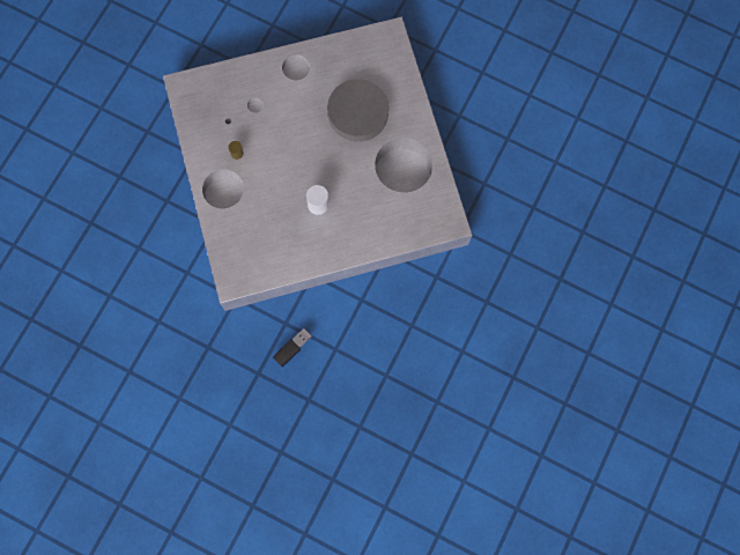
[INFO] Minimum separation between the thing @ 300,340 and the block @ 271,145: 1 inch
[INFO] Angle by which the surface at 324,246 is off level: 0 degrees
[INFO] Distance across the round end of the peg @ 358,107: 2 inches
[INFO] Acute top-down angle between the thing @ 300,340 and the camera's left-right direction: 45 degrees
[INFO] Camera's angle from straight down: 13 degrees
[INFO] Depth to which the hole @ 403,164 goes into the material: 1 inch
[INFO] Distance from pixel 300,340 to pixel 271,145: 6 inches
